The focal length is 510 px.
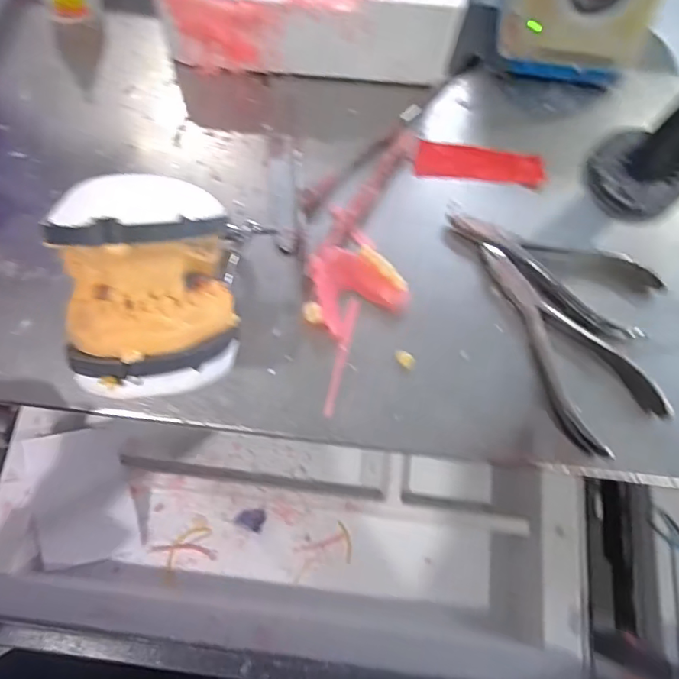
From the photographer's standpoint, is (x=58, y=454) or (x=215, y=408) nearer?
(x=215, y=408)

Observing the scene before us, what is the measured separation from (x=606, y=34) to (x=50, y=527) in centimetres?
51.9

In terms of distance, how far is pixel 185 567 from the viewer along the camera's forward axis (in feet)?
1.330

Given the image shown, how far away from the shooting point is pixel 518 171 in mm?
337

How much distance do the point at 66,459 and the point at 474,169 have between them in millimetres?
369

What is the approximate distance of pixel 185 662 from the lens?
1.055 ft

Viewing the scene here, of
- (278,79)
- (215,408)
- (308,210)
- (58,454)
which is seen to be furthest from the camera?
(58,454)

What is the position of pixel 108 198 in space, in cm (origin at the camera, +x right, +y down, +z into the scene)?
(-9.2, -5.6, 19.7)

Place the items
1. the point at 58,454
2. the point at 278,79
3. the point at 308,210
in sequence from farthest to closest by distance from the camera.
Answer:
the point at 58,454 → the point at 278,79 → the point at 308,210

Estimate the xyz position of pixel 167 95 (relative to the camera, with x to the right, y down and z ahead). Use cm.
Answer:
(-11.4, -16.1, 33.3)

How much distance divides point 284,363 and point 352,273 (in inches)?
2.50

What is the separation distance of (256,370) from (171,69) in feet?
0.718

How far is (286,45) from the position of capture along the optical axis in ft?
1.083

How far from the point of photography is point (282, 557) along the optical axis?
0.417m

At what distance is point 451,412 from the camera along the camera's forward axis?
0.287m

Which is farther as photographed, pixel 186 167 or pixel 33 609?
pixel 33 609

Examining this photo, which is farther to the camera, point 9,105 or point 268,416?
point 9,105

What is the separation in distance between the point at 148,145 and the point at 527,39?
0.252 m

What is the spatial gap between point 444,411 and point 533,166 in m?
0.171

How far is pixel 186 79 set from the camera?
34.0 centimetres

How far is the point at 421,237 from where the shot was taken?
31.8 centimetres

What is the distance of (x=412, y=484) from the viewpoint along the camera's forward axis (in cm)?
44.4

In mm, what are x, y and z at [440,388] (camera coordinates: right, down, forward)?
(55, 27, 288)
